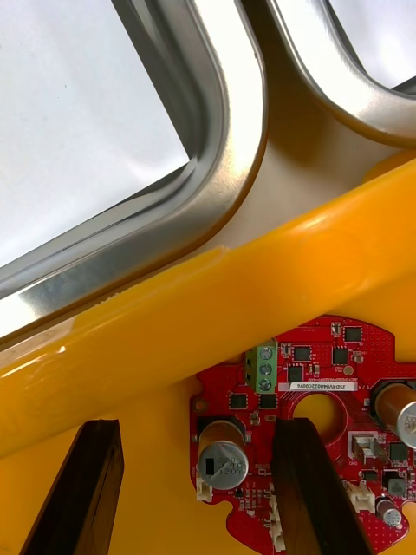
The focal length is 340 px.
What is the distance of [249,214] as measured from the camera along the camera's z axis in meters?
0.117

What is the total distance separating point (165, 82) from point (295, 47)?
42 millimetres

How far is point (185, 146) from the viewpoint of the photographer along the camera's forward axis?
0.109 metres

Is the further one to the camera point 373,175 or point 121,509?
point 121,509

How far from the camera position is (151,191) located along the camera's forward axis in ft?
0.372

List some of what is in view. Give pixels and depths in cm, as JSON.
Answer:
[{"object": "circuit board", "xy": [303, 408], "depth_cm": 12.4}]

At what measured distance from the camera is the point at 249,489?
0.122m

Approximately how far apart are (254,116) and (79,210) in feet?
0.215

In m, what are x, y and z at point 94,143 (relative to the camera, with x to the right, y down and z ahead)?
(-0.035, -0.041, 0.111)

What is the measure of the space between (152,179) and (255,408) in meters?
0.088

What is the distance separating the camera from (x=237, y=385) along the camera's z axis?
0.121 metres

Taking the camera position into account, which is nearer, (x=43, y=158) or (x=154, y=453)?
(x=43, y=158)

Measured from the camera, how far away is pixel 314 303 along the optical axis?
0.054m

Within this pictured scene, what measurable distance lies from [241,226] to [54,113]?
0.072 metres

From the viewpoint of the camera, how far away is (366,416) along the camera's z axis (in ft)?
0.396

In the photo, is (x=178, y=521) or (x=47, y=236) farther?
(x=178, y=521)

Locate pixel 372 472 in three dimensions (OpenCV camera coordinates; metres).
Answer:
(0.061, 0.072, 0.120)

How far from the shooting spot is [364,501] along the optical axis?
11.5 cm
